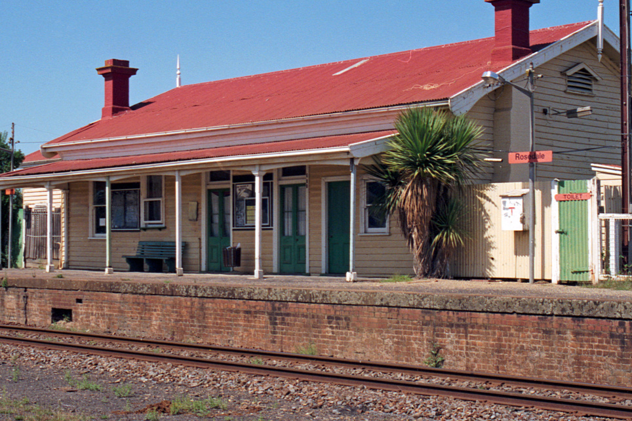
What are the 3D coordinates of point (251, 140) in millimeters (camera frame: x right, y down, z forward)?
(-1517, -1658, 19901)

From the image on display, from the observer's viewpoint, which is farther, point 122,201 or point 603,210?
point 122,201

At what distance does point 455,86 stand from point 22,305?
32.0 ft

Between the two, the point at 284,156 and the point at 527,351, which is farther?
the point at 284,156

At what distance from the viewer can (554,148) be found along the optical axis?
18.1 metres

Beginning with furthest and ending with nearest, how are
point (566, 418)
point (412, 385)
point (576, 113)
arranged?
point (576, 113), point (412, 385), point (566, 418)

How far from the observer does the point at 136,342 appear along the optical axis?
1312 centimetres

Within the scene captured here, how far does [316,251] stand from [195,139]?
16.9ft

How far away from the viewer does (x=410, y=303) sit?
11034mm

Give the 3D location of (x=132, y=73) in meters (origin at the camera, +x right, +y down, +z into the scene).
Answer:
(-5.93, -4.43, 27.47)

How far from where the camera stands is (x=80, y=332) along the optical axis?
15040mm

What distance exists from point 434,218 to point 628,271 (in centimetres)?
352

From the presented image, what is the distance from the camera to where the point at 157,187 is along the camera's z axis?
70.4 ft

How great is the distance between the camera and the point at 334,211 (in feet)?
58.3

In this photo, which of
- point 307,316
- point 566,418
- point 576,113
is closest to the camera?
point 566,418

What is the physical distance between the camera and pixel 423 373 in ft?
32.8

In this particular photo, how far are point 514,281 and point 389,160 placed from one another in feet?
10.4

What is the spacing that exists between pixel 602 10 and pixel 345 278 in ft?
28.0

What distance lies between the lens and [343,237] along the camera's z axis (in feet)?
57.8

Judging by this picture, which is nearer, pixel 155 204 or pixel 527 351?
pixel 527 351

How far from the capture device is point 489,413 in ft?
26.0

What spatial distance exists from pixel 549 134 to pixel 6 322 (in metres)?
12.0

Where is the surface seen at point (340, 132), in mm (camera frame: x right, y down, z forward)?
(531, -1687, 18139)
